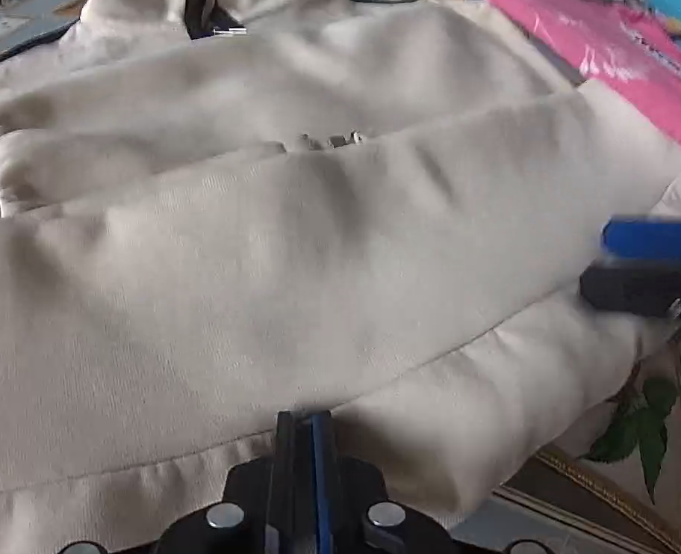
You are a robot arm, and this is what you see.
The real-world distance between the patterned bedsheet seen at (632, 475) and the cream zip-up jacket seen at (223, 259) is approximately 17.2 cm.
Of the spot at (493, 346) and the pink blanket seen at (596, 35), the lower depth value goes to the spot at (493, 346).
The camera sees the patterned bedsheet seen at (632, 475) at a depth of 14.2 cm.
